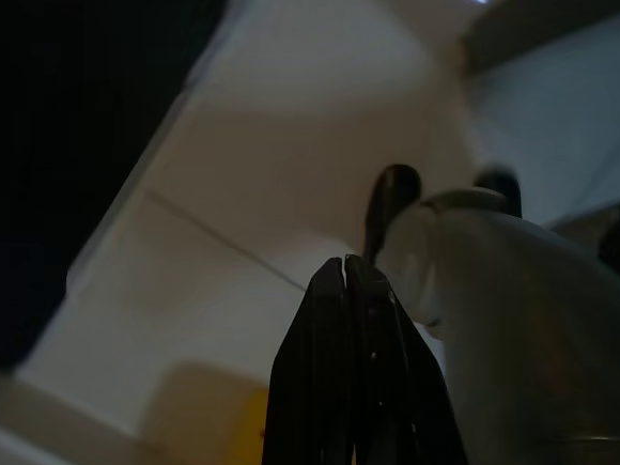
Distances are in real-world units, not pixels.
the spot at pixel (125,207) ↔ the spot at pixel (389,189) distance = 361 mm
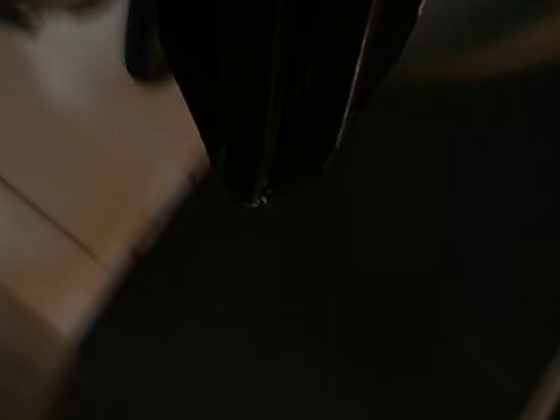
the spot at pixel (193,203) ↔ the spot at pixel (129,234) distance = 83 mm
